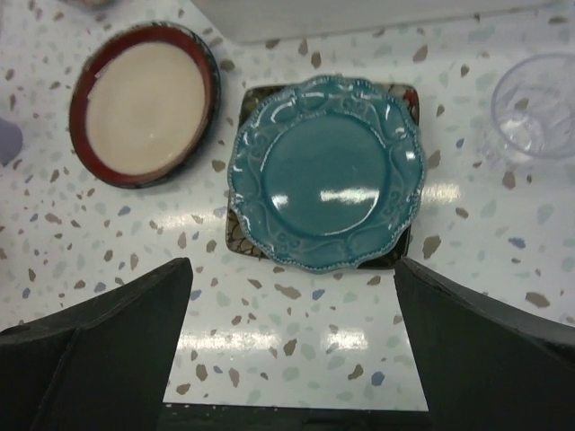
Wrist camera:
Moving the dark plate at (171,33) over to the blue-patterned plate at (326,172) requires a horizontal shift in the frame to the right.
The dark plate at (171,33) is the target; the vertical direction the blue-patterned plate at (326,172) needs to travel in the image is up.
